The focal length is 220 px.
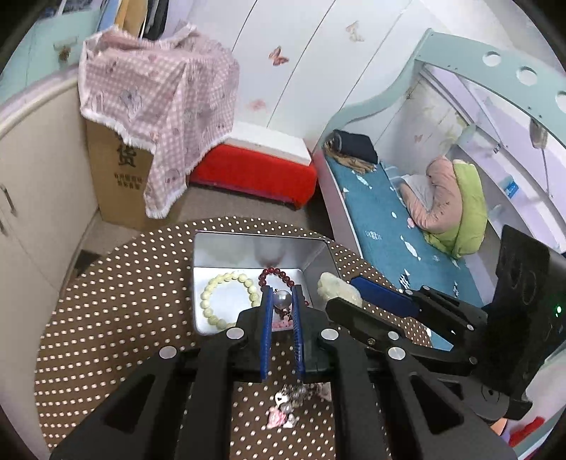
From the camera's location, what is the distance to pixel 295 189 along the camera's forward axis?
53.99 inches

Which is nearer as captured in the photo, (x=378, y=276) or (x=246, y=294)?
(x=246, y=294)

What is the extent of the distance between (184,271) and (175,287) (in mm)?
23

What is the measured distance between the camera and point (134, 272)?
0.655 feet

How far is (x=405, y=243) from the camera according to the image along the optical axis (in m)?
1.035

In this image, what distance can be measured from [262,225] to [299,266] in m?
0.083

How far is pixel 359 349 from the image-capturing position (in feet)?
0.222

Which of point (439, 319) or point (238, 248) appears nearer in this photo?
point (439, 319)

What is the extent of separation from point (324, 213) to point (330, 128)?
64.2 cm

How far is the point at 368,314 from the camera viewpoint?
124mm

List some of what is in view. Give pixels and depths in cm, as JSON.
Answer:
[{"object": "metal tin", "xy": [226, 248], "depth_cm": 21.5}, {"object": "pearl earring", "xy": [283, 300], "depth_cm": 12.2}]

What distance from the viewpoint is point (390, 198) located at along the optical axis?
1.298 meters

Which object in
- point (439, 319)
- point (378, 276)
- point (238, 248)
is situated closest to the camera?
point (439, 319)

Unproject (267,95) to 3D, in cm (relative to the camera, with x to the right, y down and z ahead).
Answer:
(-10.7, -90.6, 119.0)

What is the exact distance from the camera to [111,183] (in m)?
0.741

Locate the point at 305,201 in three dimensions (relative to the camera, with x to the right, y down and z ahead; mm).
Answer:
(146, -239, 1467)

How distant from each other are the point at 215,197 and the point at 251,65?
2.869ft

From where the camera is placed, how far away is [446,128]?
1.310 m
